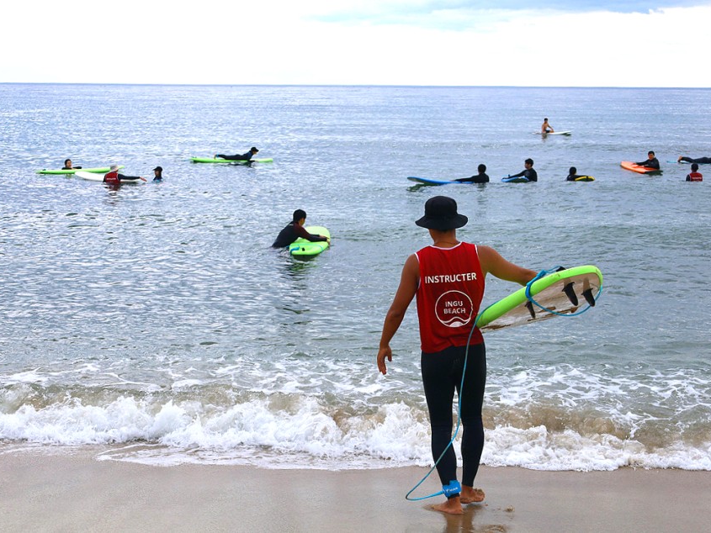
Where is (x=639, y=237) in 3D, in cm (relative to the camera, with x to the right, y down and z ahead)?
(670, -68, 1747)

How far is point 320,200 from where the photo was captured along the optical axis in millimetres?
25029

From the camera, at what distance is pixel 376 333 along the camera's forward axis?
10.3 metres

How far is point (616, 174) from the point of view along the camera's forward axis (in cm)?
3095

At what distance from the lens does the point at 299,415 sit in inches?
278

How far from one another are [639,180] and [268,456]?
25.9 meters

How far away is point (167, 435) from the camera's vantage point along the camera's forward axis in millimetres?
6592

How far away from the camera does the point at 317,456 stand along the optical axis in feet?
20.4

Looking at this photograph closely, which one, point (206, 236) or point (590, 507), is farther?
point (206, 236)

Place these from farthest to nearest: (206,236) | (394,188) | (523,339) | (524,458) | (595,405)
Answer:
(394,188) > (206,236) > (523,339) > (595,405) > (524,458)

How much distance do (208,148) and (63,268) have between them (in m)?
35.1

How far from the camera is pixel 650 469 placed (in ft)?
19.4

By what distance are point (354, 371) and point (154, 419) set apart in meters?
2.62

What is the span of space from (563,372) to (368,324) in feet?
9.99

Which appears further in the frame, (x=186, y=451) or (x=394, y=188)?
(x=394, y=188)

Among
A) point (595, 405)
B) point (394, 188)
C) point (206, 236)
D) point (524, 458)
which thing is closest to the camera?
point (524, 458)

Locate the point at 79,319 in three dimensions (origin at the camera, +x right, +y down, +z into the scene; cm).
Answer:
(-409, 78, 1082)

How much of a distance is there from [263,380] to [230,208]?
47.4 feet

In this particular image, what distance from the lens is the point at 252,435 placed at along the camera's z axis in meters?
6.61

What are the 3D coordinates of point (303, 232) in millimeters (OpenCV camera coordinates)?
(-1108, -724, 15592)

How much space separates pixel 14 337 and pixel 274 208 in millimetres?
13229

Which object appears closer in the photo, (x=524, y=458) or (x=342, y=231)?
(x=524, y=458)

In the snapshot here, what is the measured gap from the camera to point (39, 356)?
9134mm
